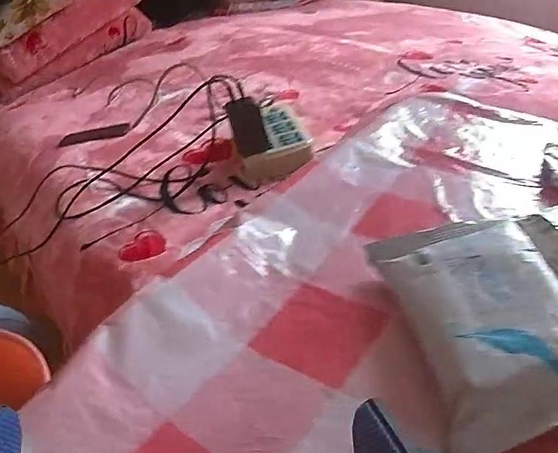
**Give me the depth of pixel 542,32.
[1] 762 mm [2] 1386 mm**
2

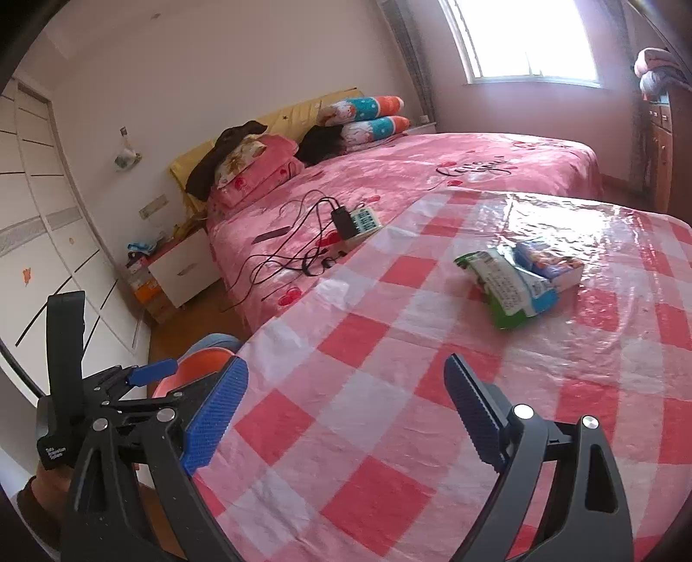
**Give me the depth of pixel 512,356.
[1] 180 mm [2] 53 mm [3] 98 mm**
1

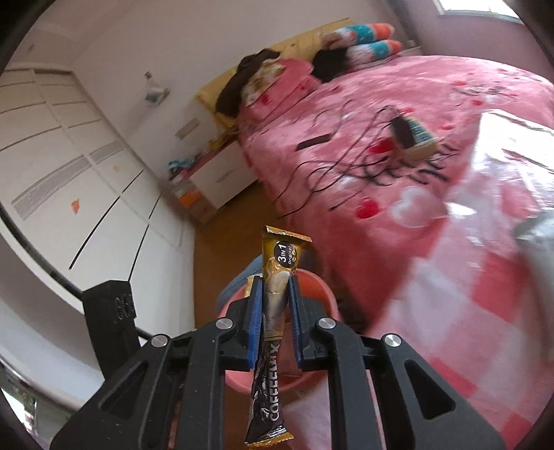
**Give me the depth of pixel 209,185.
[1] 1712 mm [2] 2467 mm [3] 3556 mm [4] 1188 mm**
1

